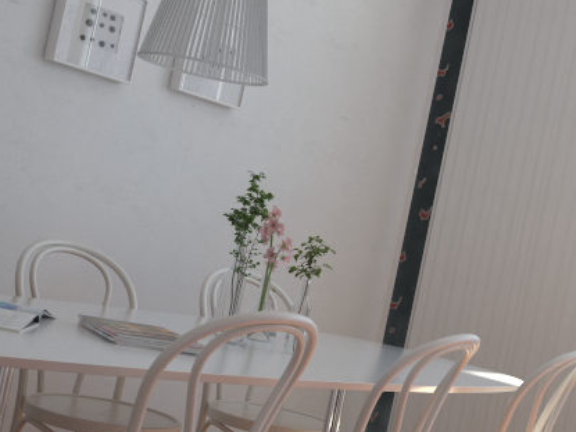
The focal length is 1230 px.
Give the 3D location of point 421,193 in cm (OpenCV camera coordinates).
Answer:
(56, -9, 516)

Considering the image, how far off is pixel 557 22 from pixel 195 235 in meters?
1.68

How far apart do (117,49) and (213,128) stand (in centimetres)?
55

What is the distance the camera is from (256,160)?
4424 millimetres

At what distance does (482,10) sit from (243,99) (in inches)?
50.7

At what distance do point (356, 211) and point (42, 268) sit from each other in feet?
5.08

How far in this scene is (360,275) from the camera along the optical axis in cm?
501

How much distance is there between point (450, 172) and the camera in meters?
5.00

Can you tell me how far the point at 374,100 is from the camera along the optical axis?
491 cm

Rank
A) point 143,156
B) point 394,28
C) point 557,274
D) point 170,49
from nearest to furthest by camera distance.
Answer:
1. point 170,49
2. point 143,156
3. point 557,274
4. point 394,28

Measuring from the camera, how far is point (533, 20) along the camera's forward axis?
4.84 m

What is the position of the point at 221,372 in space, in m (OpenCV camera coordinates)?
(-0.12, 0.30, 2.33)

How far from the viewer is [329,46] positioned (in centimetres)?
464

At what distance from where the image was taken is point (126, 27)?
3813 millimetres

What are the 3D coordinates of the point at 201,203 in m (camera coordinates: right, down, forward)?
(-0.29, -0.04, 4.24)

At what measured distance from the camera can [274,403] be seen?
229cm

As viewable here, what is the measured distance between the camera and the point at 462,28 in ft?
16.9

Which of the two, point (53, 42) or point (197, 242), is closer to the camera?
point (53, 42)

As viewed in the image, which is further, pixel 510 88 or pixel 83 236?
pixel 510 88

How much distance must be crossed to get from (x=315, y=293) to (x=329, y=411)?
1.47 metres

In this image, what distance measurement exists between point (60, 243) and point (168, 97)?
0.81 meters

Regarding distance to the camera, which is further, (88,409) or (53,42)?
(53,42)

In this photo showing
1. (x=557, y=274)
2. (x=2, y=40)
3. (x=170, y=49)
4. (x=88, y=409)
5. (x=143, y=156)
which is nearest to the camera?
(x=170, y=49)
